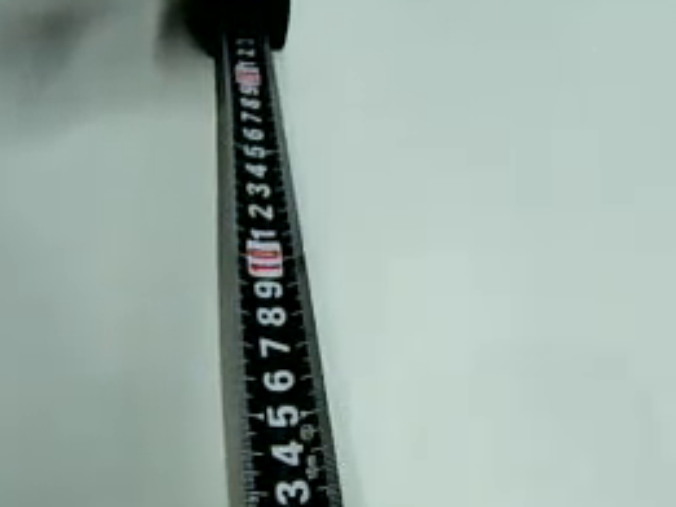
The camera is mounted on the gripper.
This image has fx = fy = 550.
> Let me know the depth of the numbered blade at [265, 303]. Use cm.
Around 15.9 cm.
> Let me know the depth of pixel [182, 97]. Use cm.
Around 22.4 cm.
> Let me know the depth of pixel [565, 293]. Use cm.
Around 17.6 cm.
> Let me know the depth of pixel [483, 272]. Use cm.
Around 17.9 cm.
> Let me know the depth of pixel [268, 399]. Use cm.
Around 14.0 cm.
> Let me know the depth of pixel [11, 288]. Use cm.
Around 16.5 cm.
